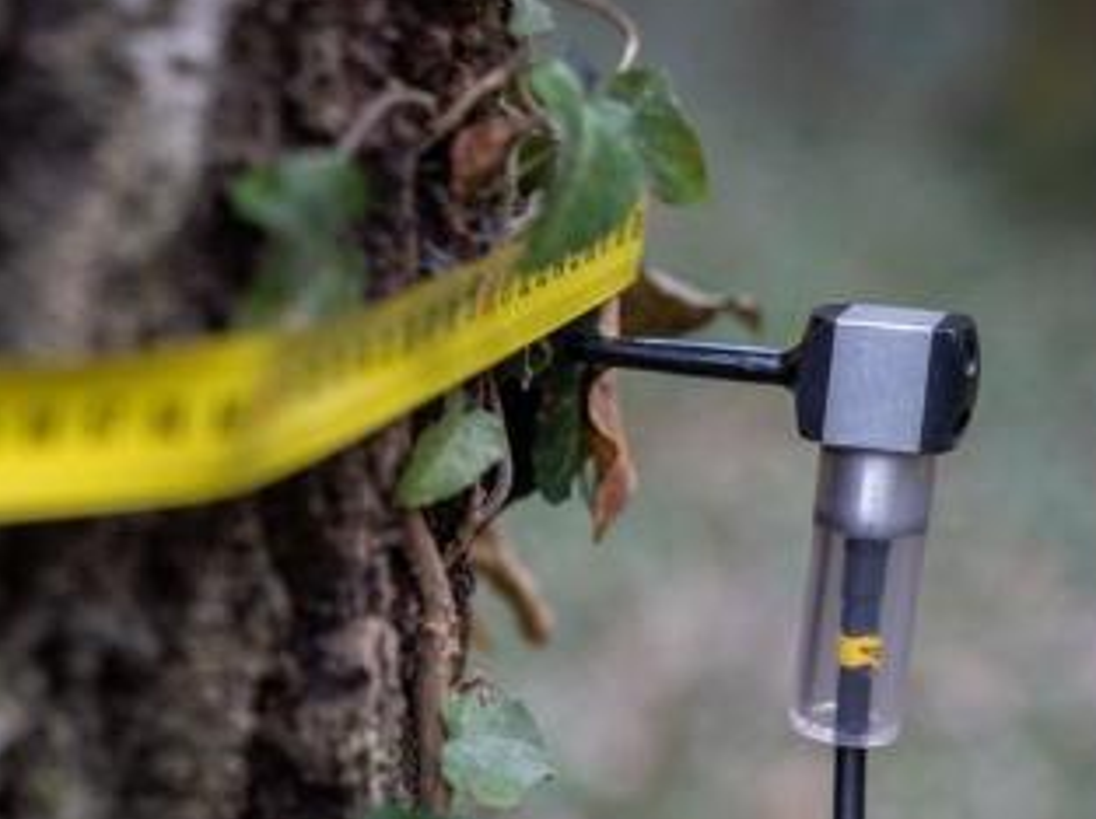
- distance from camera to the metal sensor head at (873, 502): 53 cm
